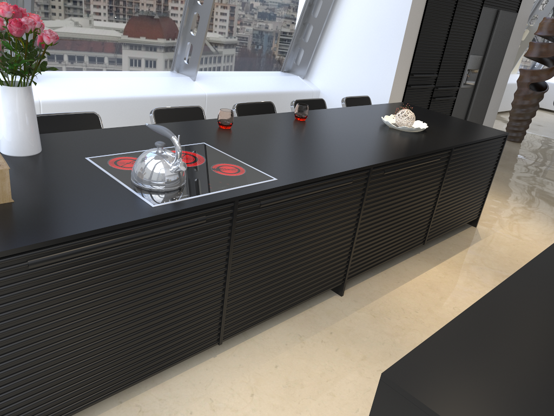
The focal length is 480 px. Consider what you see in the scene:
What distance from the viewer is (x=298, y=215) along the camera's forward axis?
7.55 feet

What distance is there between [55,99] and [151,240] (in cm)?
258

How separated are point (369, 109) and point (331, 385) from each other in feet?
7.89

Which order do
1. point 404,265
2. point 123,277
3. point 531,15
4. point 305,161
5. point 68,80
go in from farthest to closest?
point 531,15
point 68,80
point 404,265
point 305,161
point 123,277

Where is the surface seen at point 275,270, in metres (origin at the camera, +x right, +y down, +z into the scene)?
(-0.01, 0.30, 2.35)

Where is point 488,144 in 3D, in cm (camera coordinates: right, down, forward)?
(161, -48, 366)

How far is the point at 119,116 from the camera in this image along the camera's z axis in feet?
13.6

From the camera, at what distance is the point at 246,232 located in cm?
208

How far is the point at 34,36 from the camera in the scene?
6.69 ft

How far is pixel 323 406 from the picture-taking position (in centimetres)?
212

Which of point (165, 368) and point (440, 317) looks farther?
point (440, 317)

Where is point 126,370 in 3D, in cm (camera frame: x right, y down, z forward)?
(-60, 64, 190)

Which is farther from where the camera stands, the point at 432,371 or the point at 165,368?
the point at 165,368

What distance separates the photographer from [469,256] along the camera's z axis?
3.67m

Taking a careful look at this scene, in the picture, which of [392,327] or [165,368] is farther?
[392,327]

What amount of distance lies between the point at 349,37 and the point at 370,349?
12.7 ft

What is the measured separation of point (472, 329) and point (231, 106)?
400 cm

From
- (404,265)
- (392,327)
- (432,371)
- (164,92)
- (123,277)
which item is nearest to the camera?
(432,371)

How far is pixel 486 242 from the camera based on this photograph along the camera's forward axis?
394cm

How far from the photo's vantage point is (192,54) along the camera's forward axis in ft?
15.4

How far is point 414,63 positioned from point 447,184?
2227mm

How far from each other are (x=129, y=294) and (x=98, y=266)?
194 millimetres

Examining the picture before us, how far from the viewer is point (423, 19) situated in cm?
494
